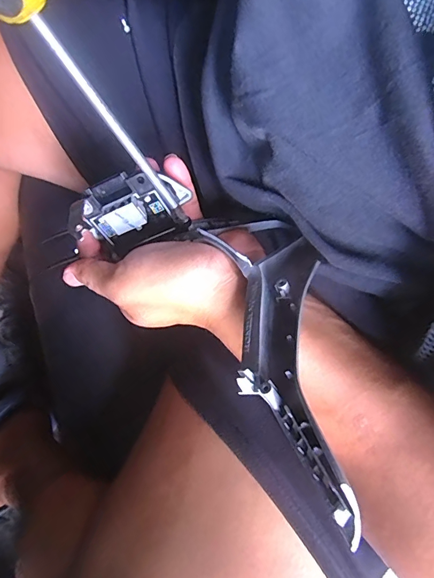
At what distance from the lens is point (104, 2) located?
14.02 inches

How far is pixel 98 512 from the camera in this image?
0.285 metres

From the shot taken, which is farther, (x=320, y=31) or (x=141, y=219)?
(x=141, y=219)

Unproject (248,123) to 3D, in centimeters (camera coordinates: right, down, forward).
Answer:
(1.9, -9.9, 24.2)

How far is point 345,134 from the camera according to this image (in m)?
0.216

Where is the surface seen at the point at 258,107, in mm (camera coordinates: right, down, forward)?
(24, -102, 230)

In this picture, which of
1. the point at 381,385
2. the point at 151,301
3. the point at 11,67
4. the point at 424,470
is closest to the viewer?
the point at 424,470

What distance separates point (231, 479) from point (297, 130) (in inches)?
7.86

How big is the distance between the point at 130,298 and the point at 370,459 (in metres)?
0.158

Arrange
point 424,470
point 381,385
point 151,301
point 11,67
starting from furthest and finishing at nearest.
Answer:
point 11,67 → point 151,301 → point 381,385 → point 424,470

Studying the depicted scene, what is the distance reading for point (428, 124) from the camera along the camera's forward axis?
0.601 ft

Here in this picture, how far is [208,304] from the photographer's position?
0.237 metres

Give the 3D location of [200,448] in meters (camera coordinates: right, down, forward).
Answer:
(-0.010, 0.098, 0.251)

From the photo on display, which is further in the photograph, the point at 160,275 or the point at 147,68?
the point at 147,68

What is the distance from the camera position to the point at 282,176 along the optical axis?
0.252 m

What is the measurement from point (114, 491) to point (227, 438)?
0.326 feet

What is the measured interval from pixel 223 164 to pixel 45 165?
0.642 ft

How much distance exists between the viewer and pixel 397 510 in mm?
198

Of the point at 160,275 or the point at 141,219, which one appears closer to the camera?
the point at 160,275

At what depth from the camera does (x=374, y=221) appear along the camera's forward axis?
228 mm

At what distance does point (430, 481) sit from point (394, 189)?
14.4 cm

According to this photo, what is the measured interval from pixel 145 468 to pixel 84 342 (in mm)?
169

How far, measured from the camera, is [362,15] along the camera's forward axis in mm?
197
